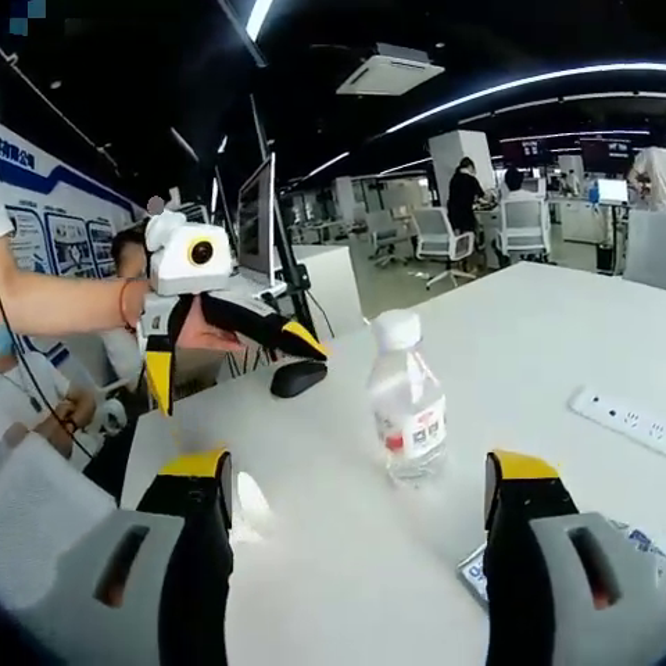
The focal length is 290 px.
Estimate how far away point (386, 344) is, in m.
0.194
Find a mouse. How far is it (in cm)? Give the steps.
Pixel: (294, 378)
Endpoints: (271, 387), (326, 368)
Size in the image = sqrt((326 - 271)^2 + (387 - 368)^2) = 58 px
Physical size: about 9.5 cm
Distance = focal length * physical size / size in the image = 290 * 9.5 / 58 = 47.5 cm
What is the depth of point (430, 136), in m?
5.205
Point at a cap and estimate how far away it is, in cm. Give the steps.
Pixel: (396, 326)
Endpoints: (373, 330), (421, 330)
Size in the image = 421 - 373 = 48 px
Physical size: about 3.2 cm
Distance = focal length * physical size / size in the image = 290 * 3.2 / 48 = 19.3 cm
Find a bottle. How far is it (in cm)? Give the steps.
Pixel: (405, 391)
Endpoints: (371, 402), (439, 385)
Size in the image = sqrt((439 - 371)^2 + (402 - 385)^2) = 70 px
Physical size: about 5.2 cm
Distance = focal length * physical size / size in the image = 290 * 5.2 / 70 = 21.5 cm
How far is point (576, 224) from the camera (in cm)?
371.2
